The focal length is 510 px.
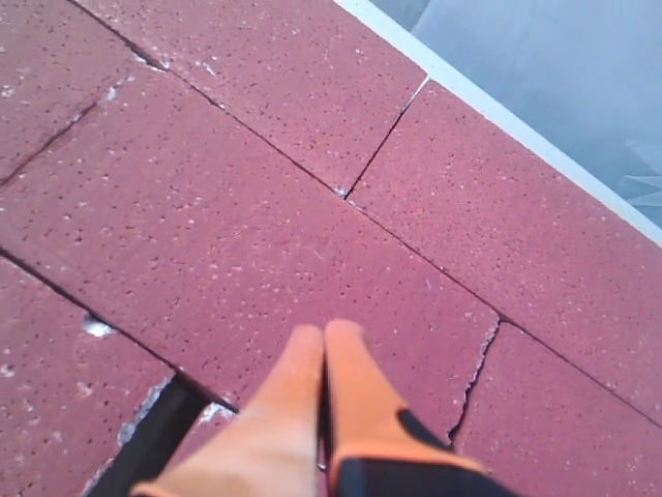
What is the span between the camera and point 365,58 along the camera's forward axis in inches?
12.70

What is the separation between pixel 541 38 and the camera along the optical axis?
40.9 cm

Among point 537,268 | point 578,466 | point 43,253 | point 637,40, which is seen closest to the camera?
point 43,253

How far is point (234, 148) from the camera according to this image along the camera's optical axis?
268 millimetres

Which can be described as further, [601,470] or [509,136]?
[509,136]

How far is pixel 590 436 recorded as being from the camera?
275 millimetres

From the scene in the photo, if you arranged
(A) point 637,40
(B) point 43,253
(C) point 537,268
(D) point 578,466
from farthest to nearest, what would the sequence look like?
(A) point 637,40 > (C) point 537,268 > (D) point 578,466 > (B) point 43,253

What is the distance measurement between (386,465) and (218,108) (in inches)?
9.40

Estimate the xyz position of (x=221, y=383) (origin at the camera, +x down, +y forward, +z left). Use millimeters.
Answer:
(69, 224, 47)

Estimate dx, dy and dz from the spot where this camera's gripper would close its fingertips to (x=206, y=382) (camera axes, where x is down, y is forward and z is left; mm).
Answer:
(36, 102, 53)

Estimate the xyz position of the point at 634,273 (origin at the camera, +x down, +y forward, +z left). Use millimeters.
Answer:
(30, 331, -196)

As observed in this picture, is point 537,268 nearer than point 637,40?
Yes

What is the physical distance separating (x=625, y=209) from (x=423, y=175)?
0.22m

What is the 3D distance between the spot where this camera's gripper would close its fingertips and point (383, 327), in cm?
14.3

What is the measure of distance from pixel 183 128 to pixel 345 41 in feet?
0.40

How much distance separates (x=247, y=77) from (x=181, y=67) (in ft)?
0.12

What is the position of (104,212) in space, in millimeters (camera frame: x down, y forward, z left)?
(-6, 234, 102)

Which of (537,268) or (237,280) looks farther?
(537,268)

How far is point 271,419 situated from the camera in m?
0.08

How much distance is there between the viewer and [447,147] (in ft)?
1.04

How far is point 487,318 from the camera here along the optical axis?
0.927 feet

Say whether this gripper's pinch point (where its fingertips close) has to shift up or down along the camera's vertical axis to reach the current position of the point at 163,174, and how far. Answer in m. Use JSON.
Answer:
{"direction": "up", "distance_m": 0.057}

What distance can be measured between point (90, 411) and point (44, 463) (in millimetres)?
23

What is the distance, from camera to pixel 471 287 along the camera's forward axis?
0.938 feet

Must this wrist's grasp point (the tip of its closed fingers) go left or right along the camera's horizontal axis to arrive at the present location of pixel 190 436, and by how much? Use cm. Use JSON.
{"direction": "left", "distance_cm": 5.7}

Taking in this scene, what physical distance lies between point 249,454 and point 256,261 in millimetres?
185

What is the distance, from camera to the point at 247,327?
23.6cm
